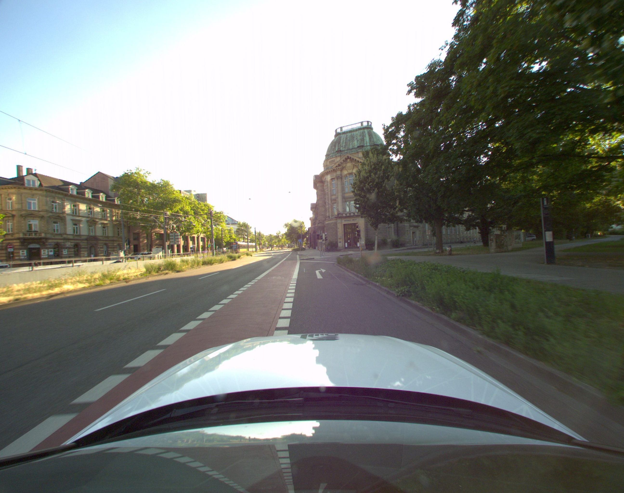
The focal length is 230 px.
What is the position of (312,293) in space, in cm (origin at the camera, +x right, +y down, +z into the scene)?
(-13, 159, 772)

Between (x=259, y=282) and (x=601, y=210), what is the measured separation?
86.5 ft

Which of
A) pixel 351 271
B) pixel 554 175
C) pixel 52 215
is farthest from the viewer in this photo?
pixel 52 215

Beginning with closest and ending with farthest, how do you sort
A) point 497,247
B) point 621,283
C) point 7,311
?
point 621,283, point 7,311, point 497,247

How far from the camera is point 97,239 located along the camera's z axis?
4952 centimetres

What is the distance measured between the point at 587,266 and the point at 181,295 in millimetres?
14661

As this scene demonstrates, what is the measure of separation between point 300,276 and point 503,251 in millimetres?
16811

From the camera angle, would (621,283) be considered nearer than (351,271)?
Yes

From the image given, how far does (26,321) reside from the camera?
5.31m

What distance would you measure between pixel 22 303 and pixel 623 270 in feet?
60.6

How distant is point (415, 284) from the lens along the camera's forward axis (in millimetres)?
7027

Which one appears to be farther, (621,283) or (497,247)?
(497,247)

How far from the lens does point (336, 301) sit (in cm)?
660

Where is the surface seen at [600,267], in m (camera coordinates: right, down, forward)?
(9.99, 0.79, 8.21)

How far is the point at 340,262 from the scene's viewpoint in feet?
59.2

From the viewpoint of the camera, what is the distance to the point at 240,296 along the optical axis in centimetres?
757

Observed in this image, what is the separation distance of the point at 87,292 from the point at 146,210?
1948 inches

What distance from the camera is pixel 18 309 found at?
6383 millimetres

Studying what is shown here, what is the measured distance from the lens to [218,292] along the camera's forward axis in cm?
838

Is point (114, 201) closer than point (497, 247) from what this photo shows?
No

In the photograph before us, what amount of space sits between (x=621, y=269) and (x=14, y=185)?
69.7 m

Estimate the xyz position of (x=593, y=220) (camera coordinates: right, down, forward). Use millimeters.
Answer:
(22805, -1980, 19218)

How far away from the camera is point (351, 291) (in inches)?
313
